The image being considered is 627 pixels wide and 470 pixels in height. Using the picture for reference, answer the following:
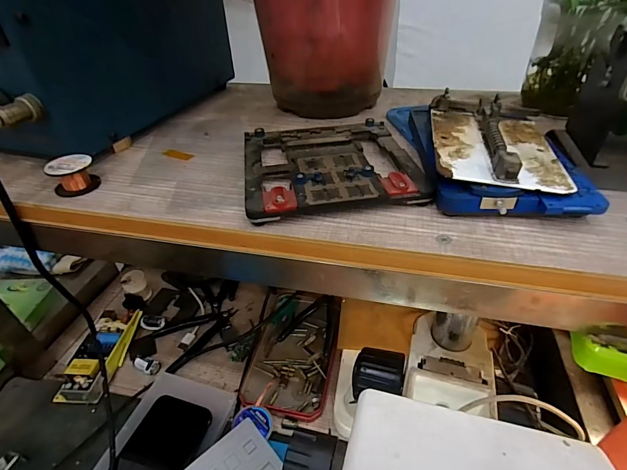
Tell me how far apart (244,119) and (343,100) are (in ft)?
0.33

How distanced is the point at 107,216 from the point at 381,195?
18.1 cm

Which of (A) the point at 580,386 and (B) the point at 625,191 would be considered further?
(A) the point at 580,386

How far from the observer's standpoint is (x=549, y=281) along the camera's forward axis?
0.19 meters

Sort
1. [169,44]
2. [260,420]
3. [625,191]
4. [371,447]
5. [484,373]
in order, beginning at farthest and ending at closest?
[260,420], [169,44], [484,373], [625,191], [371,447]

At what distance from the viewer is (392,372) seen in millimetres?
304

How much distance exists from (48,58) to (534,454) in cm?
35.1

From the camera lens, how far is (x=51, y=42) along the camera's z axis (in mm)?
237

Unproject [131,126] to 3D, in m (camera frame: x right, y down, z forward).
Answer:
(-0.158, -0.094, 0.313)

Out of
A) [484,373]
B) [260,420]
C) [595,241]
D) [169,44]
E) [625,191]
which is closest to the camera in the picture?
[595,241]

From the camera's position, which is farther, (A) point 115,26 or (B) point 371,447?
(A) point 115,26

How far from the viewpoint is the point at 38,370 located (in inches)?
19.32

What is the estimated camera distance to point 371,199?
222mm

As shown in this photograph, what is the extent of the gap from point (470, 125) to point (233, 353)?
0.40 meters

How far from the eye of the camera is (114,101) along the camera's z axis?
29.3 cm

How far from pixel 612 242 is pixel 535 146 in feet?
0.28

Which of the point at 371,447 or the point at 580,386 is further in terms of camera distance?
the point at 580,386

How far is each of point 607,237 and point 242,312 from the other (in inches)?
18.21

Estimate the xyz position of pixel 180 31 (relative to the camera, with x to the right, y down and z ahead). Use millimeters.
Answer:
(-131, -201, 356)

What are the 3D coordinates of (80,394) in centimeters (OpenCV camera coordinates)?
(-27.8, 19.0, 42.9)

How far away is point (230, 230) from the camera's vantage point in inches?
8.73

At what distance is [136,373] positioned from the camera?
48.9 centimetres

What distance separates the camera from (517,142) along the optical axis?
25.1 centimetres
